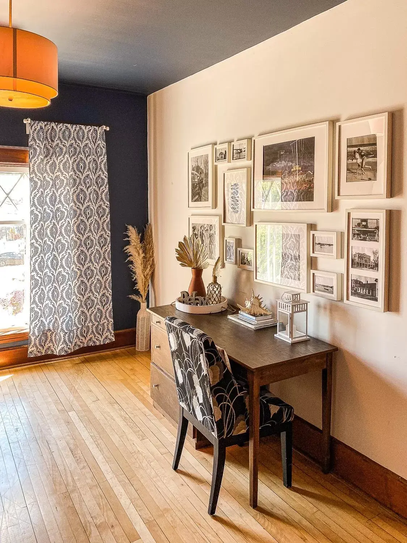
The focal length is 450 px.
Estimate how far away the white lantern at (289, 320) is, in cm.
254.1
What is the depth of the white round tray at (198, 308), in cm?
312.9
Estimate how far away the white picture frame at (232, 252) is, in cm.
329.7
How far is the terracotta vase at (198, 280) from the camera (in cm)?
327.9
